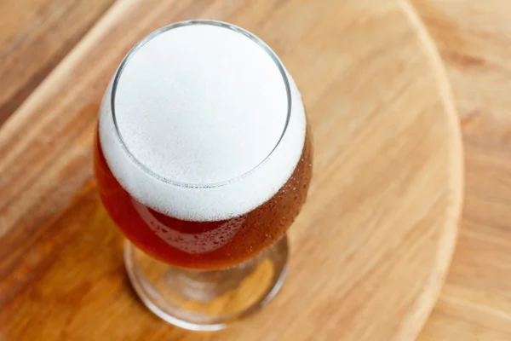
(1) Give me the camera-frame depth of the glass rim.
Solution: About 41.0 centimetres from the camera.
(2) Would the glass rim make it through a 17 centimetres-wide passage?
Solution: Yes
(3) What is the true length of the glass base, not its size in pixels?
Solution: I make the glass base about 7.3 centimetres.
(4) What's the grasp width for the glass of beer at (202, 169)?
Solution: It measures about 8.4 centimetres.
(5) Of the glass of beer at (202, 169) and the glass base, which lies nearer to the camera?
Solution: The glass of beer is in front.
